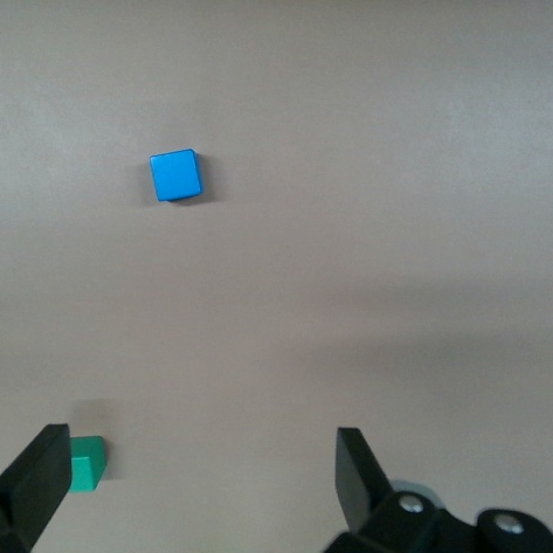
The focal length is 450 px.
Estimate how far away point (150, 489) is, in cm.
61.8
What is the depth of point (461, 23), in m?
0.510
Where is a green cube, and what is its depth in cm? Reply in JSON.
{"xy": [88, 448], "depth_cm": 58.3}
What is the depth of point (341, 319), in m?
0.573
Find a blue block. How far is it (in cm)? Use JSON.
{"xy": [177, 178], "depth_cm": 49.6}
